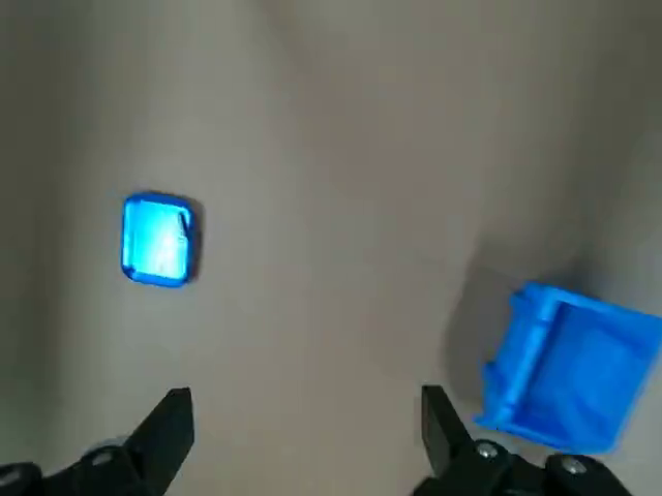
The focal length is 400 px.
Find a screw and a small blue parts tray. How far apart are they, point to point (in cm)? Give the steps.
Screw: at (571, 464), depth ≈ 8.9 cm
Small blue parts tray: at (159, 227), depth ≈ 47.6 cm
Offset across the image ≈ 27.0 cm
Depth offset = 47.6 - 8.9 = 38.7 cm
Total distance = sqrt(offset across the image^2 + depth offset^2) = sqrt(27.0^2 + 38.7^2) = 47.2 cm
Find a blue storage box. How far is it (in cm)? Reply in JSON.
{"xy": [569, 371], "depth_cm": 44.6}
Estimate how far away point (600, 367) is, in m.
0.427
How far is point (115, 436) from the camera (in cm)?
54.4
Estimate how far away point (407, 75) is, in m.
0.423
